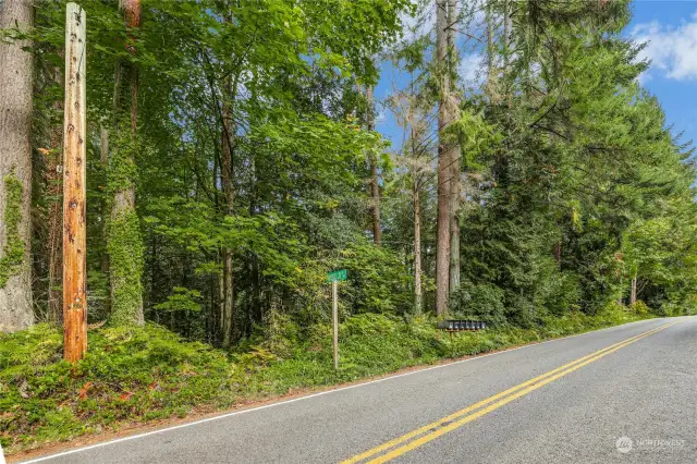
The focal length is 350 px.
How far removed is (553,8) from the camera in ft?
37.0

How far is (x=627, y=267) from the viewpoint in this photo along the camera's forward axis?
27.1 meters

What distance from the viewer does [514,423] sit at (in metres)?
4.24

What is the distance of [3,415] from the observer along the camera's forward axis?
4.41 metres

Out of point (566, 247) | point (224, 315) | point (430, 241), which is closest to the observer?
point (224, 315)

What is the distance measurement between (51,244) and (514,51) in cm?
1592

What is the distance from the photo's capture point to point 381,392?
6.00 metres

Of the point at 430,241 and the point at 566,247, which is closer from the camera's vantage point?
the point at 430,241

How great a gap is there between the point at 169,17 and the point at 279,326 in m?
7.76

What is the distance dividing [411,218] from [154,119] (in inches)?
435

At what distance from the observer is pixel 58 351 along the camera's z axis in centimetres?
555

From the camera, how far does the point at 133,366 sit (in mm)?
5801

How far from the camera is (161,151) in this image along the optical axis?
36.1 ft

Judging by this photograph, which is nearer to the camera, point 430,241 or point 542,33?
point 542,33

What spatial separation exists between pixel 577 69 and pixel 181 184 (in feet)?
47.5

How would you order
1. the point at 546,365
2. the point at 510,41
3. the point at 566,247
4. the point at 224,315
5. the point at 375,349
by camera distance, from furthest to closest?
the point at 566,247 > the point at 510,41 > the point at 224,315 > the point at 375,349 > the point at 546,365

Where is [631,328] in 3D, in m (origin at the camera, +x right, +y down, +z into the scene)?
(14.88, 5.08, 18.39)

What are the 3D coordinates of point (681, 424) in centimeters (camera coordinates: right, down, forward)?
(393, 227, 412)

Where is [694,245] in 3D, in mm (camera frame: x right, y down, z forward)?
(31991, 1259, 32312)

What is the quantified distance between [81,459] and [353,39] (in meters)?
9.33

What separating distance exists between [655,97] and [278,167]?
114 ft

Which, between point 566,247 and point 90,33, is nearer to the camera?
point 90,33

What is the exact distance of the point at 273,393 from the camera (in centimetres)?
630
